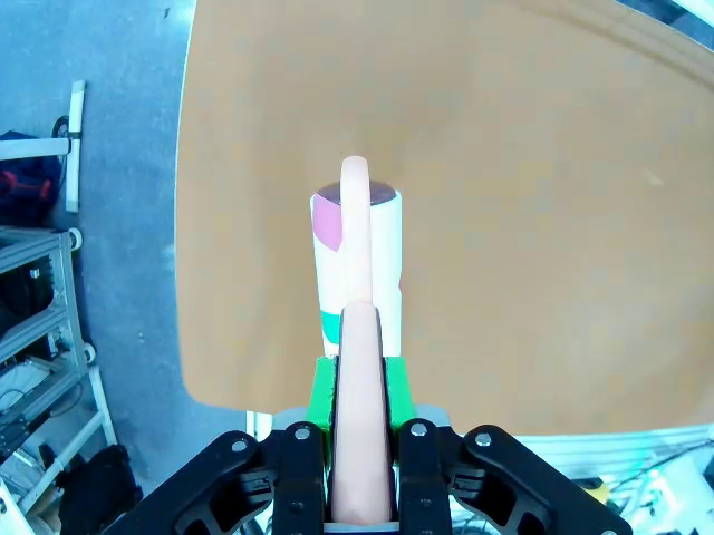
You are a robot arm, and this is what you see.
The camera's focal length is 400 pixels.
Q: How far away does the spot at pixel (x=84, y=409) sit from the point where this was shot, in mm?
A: Close to 1534 millimetres.
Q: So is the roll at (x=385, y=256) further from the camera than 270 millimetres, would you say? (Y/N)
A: N
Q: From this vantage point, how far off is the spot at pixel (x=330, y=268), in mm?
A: About 181 millimetres.
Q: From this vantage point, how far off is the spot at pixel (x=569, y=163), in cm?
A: Roughly 40.9 centimetres from the viewpoint.
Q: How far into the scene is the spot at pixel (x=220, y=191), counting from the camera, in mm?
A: I'd say 438 millimetres.
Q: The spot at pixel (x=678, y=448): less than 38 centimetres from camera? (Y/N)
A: N
